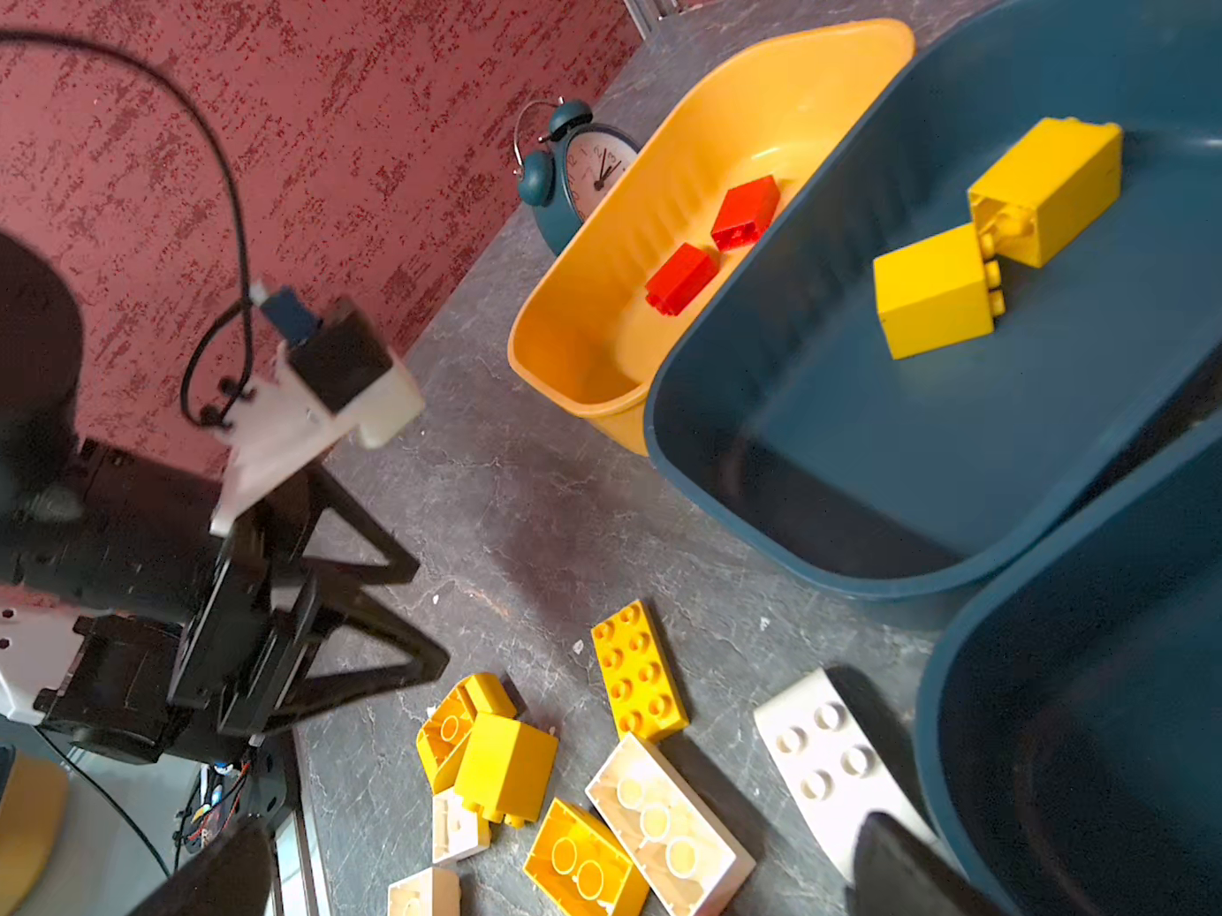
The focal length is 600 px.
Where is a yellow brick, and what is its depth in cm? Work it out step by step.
Pixel: (1047, 189)
Opposite edges: (1016, 144), (1090, 223)
Apparent span = sqrt((1090 - 1016)^2 + (223 - 144)^2) = 108 px
Actual span: about 4.4 cm
Distance from the camera = focal length * actual span / apparent span = 600 * 4.4 / 108 = 24.4 cm
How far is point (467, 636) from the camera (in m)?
0.393
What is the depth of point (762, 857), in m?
0.226
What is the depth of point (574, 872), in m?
0.250
